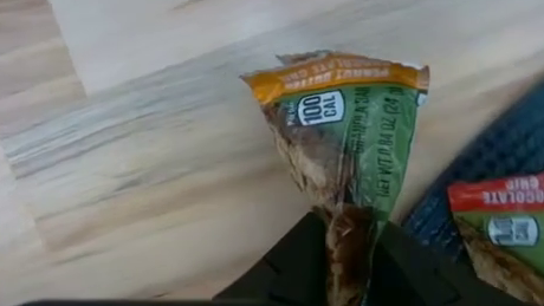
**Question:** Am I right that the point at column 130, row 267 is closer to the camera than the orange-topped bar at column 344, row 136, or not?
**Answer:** no

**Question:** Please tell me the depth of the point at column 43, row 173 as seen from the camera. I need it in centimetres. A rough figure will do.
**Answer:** approximately 12 cm

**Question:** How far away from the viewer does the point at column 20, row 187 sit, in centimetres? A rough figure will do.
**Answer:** approximately 13 cm

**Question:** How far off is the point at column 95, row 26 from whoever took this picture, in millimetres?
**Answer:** approximately 115 mm

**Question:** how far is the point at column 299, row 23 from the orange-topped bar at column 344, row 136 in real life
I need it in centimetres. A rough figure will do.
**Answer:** approximately 4 cm

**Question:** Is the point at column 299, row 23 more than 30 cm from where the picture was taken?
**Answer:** no

